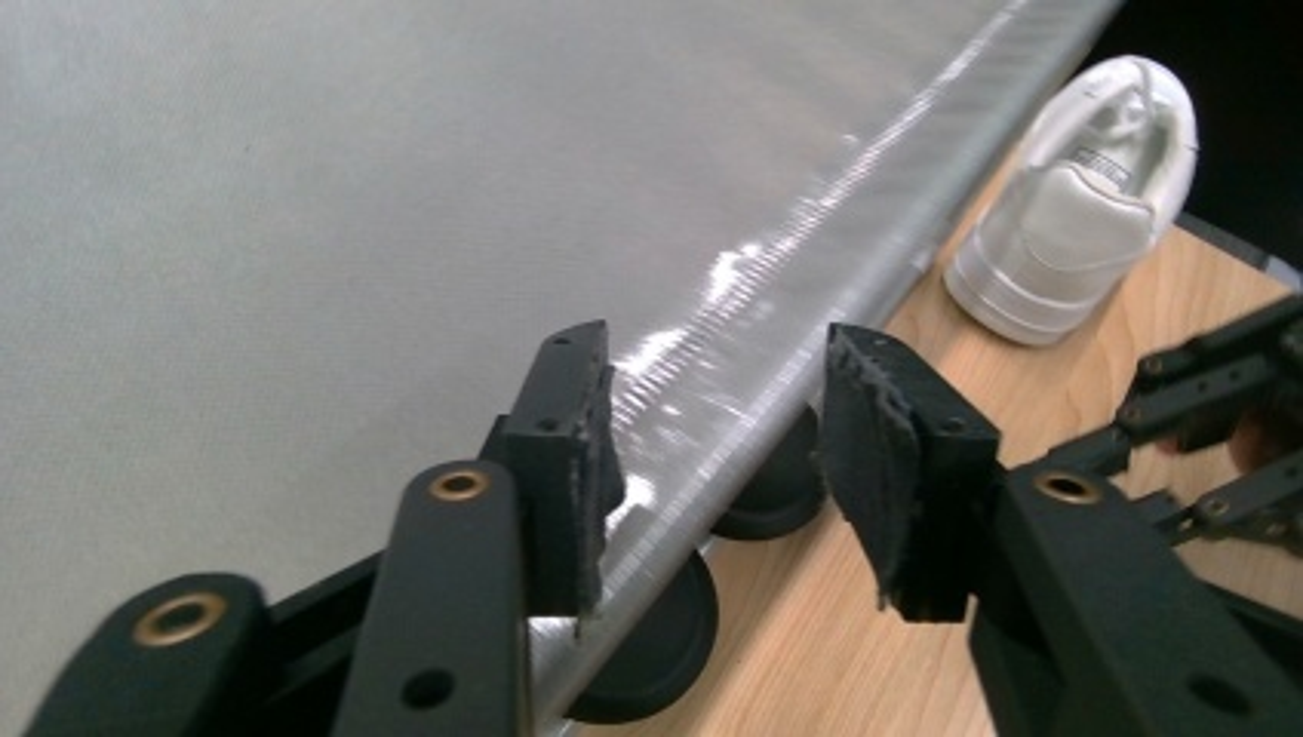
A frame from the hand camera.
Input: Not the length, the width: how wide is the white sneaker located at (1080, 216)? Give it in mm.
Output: about 79 mm
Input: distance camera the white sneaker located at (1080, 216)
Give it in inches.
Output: about 13.0 in
